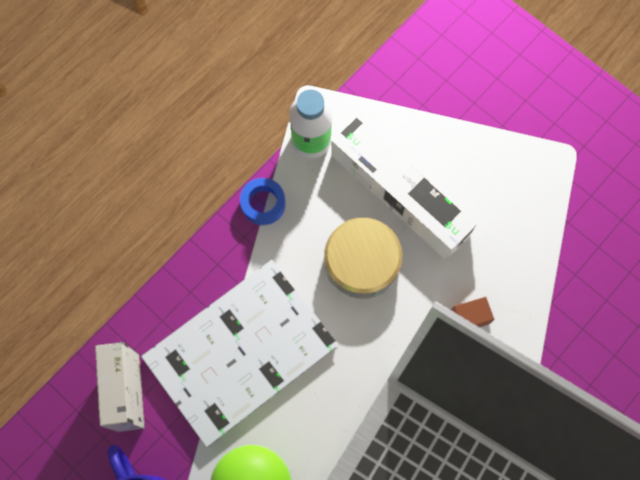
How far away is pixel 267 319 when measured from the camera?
0.924m

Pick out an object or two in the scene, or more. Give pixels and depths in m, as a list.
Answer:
- bottle (311, 124): 0.915 m

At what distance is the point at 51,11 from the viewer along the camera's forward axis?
6.668 feet

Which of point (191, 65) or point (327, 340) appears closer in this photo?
point (327, 340)

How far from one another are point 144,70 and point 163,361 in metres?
1.223

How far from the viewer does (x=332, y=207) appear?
0.974 m

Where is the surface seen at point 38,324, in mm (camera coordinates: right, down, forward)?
(-599, 180, 1818)

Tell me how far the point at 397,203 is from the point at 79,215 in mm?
1133

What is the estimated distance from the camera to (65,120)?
195.2cm

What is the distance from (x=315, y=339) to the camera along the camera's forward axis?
91.8 cm

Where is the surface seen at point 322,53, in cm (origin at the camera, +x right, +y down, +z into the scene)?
(0.6, -43.7, 200.3)

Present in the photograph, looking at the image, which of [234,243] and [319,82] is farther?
[319,82]

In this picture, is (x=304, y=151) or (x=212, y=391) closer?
(x=212, y=391)

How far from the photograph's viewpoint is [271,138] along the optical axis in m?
1.941

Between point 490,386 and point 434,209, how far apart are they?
0.217m

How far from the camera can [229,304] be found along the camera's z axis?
92.9 centimetres

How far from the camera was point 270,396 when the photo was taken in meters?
0.901

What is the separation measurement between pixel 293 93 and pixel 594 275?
114.9 centimetres
